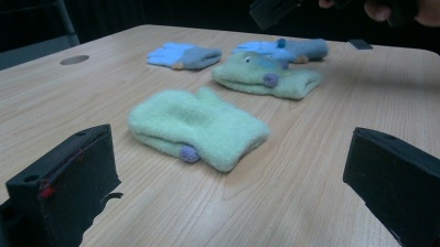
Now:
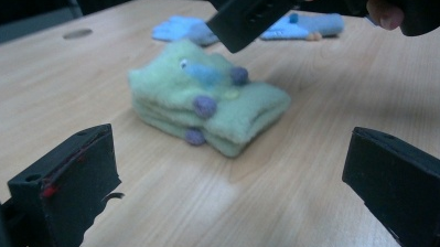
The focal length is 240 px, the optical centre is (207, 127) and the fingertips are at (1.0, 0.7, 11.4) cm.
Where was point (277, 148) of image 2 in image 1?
[268, 165]
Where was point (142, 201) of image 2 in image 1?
[135, 221]
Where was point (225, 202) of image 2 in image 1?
[219, 219]
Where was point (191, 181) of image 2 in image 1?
[185, 199]
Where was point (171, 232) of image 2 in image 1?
out of view
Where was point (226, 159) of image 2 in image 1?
[220, 176]
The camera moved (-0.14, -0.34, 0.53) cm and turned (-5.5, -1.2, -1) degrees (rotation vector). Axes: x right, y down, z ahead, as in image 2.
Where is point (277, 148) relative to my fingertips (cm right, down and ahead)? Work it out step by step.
In image 1: (268, 165)
Lens distortion: small
Without the rotation = (268, 165) rotated by (5.5, 1.2, 1) degrees = (272, 143)
Shift in x = 272 - 277 = -5 px, too small to triangulate
Depth by eye ≈ 17.6 cm
Right of the camera = (x - centre x) × depth / focal length = (277 - 207) × 17.6 / 240 = 5.1 cm
Down from the camera = (y - centre y) × depth / focal length = (148 - 127) × 17.6 / 240 = 1.5 cm
From the fingertips = (right, down, depth) - fingertips = (5.1, 1.5, 17.6) - (1.0, 0.7, 11.4) = (4.1, 0.8, 6.2) cm
Would closing now pinch that exact spot? no
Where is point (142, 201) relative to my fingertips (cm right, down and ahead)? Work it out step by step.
In image 1: (135, 221)
Lens distortion: small
Without the rotation = (135, 221) rotated by (5.5, 1.2, 1) degrees = (141, 194)
Shift in y = 194 - 201 = -7 px, too small to triangulate
Depth by eye ≈ 15.0 cm
Right of the camera = (x - centre x) × depth / focal length = (142 - 207) × 15.0 / 240 = -4.1 cm
Down from the camera = (y - centre y) × depth / focal length = (201 - 127) × 15.0 / 240 = 4.6 cm
From the fingertips = (right, down, depth) - fingertips = (-4.1, 4.6, 15.0) - (1.0, 0.7, 11.4) = (-5.1, 3.9, 3.6) cm
Would closing now pinch that exact spot? no
